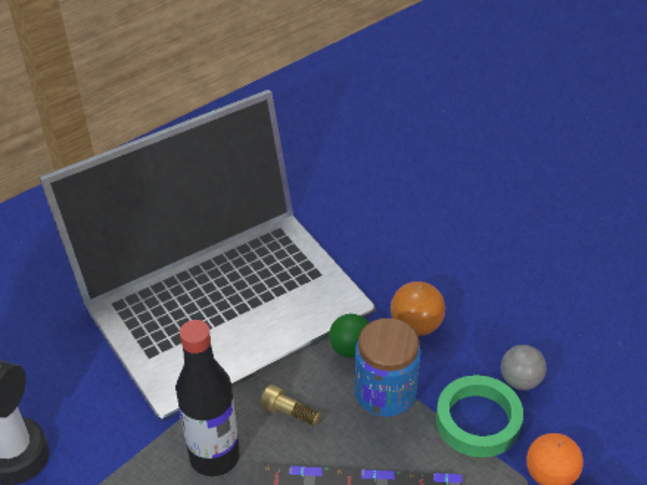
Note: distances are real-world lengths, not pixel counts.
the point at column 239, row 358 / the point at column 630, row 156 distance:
2.4 ft
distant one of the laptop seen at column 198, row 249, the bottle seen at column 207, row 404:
the laptop
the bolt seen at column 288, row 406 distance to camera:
3.9 ft
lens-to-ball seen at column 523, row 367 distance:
3.9 ft
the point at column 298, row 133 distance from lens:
5.2 ft
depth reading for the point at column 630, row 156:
5.1 ft
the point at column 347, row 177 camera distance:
4.9 ft
